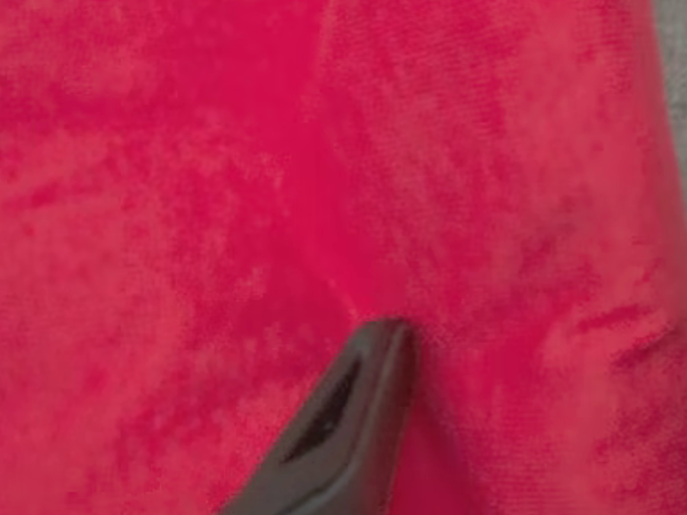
1. So how far away from us is the spot at x=467, y=93 in this picture?
A: 3.7 in
B: 7.6 in
A
2. Determine the distance from the spot at x=467, y=93 to the spot at x=265, y=261.
A: 1.5 in
B: 1.0 in
C: 2.2 in
D: 3.3 in
A
3. Distance, the spot at x=268, y=190 to the spot at x=620, y=379?
A: 2.1 in
B: 4.4 in
A
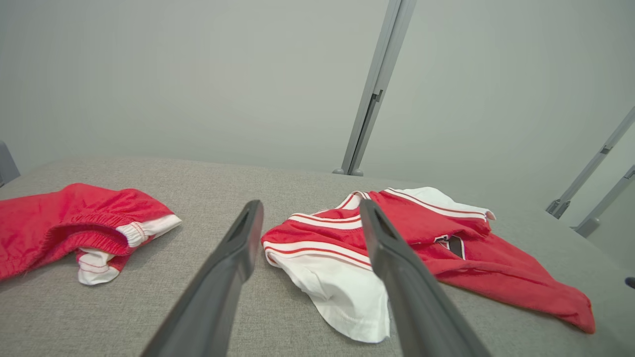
4. So how far away from us is the spot at x=181, y=216 in this picture?
A: 19.6 in
B: 11.8 in
B
5. Determine the distance from the spot at x=181, y=216 to the spot at x=412, y=162.
A: 29.9 in
B: 103.2 in
C: 55.5 in
D: 191.7 in
A
6. Distance, the spot at x=413, y=22 to the spot at x=540, y=127?
A: 40.8 in
B: 15.8 in
C: 25.4 in
D: 9.9 in
C
